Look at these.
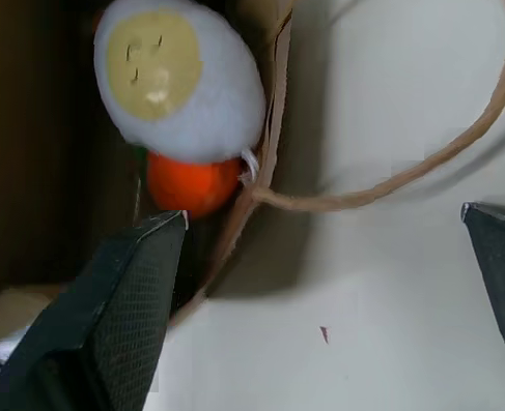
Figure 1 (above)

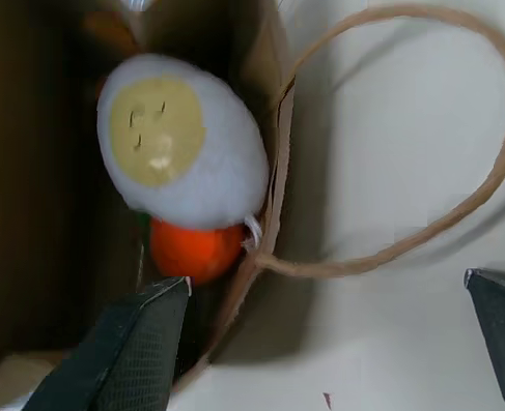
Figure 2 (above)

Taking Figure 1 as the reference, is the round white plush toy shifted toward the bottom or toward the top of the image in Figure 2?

toward the bottom

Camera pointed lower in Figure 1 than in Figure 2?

yes

